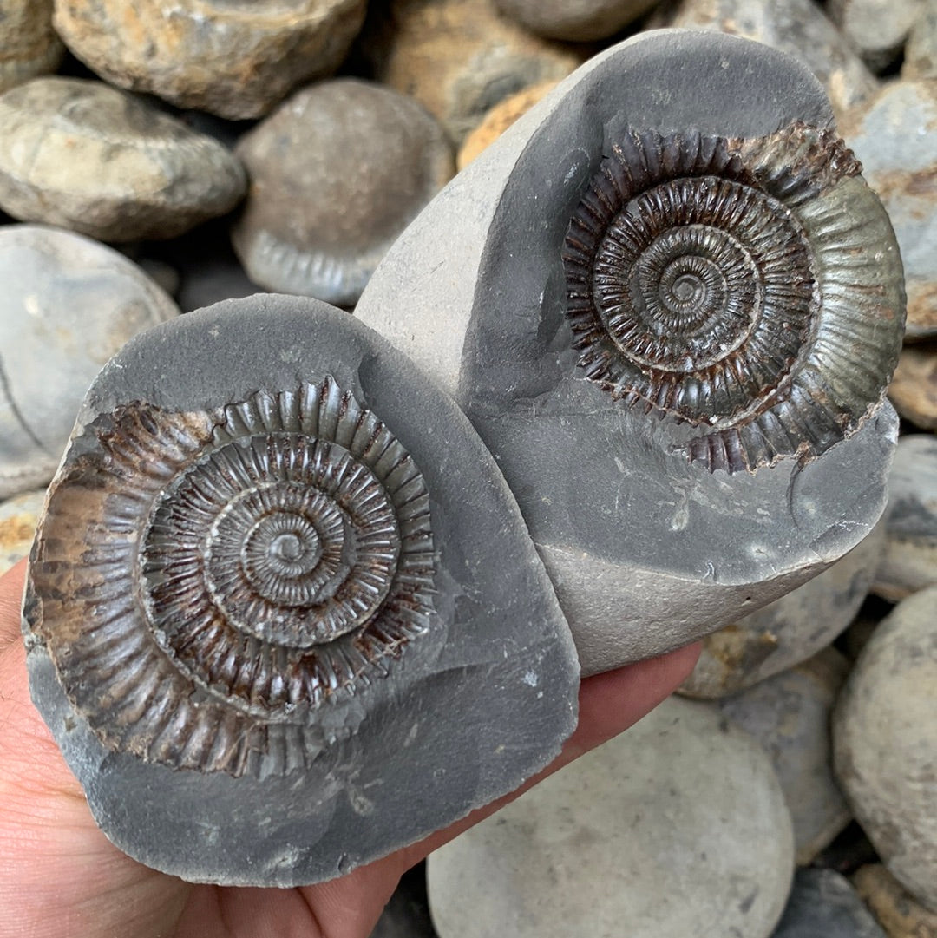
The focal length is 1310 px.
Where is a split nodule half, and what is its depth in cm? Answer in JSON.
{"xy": [665, 335], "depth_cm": 21.8}
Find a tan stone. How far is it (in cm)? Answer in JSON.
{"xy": [500, 121], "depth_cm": 31.6}
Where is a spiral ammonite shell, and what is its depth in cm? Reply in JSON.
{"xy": [233, 574], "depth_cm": 18.9}
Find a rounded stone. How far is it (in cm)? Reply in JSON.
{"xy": [335, 186], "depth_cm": 33.7}
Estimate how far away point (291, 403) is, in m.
0.196
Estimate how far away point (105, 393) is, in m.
0.196
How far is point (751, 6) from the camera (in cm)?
29.9
